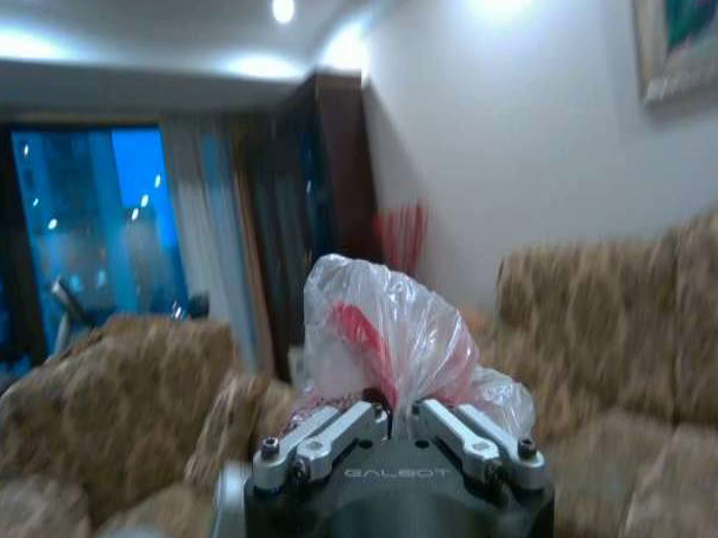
From the look of it, the spot at (414, 31) is 2.56 m from the camera.
The actual distance between the spot at (597, 520) and the spot at (487, 86) is close to 1.74 m.
The range from the camera to the spot at (597, 520) is 1.07 m.
The spot at (286, 180) has a depth from the camera of 3.31 m.
The estimated depth of the spot at (15, 284) from the camera is 3.27 m.
